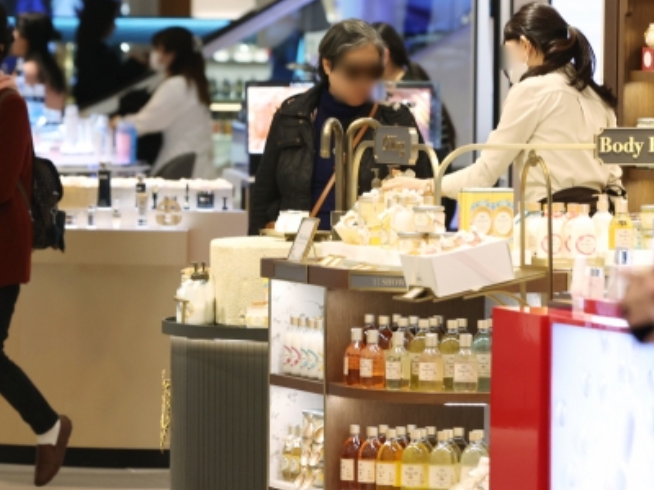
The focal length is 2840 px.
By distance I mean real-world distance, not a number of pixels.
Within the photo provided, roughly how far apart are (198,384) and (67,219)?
3.08 meters

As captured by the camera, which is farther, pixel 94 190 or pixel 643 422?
pixel 94 190

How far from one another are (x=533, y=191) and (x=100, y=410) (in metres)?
2.64

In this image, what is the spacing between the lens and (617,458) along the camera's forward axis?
5657 mm

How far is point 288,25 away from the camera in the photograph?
2343 cm

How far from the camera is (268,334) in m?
8.25

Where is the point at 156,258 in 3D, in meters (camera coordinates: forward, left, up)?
(11.55, 0.70, -0.06)

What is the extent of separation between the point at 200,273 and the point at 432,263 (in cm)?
289

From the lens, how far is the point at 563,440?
5.95m

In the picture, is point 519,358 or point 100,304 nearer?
point 519,358

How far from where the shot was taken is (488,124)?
53.2ft

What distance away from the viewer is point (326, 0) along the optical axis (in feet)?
75.9

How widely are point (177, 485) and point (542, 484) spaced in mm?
3425

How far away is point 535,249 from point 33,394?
3.77 m

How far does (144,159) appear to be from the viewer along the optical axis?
1766 cm

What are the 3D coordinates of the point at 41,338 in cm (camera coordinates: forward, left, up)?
(1168, 117, -39)

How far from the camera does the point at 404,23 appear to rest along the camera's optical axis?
23053 millimetres

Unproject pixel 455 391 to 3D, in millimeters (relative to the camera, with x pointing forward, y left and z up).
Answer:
(7520, -340, -388)

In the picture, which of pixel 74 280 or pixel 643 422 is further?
pixel 74 280

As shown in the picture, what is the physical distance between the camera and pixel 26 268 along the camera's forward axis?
10.5 metres

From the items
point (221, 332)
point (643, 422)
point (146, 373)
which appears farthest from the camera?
point (146, 373)

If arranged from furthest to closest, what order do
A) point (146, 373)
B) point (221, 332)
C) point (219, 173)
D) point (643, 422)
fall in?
point (219, 173) → point (146, 373) → point (221, 332) → point (643, 422)

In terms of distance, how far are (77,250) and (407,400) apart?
14.1 feet
